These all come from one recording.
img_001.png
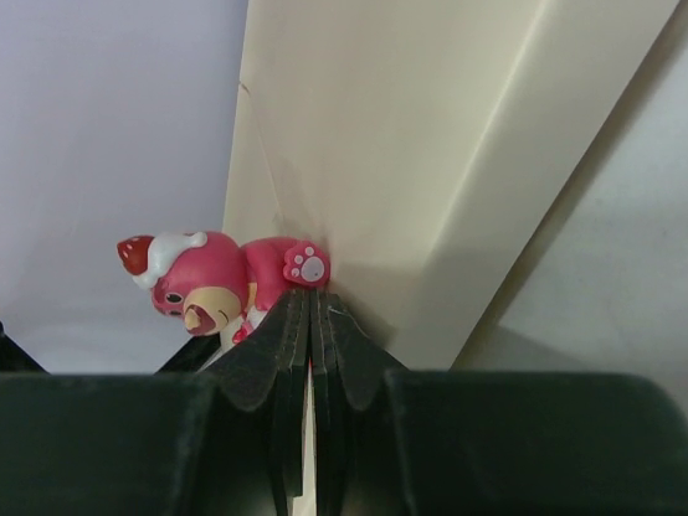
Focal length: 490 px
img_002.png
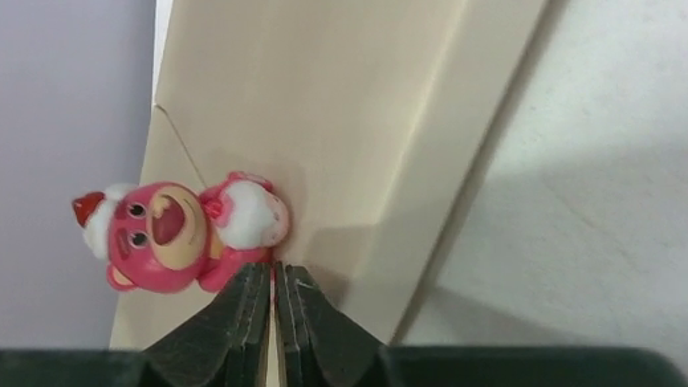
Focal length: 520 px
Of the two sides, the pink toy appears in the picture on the left.
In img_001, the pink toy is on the left.
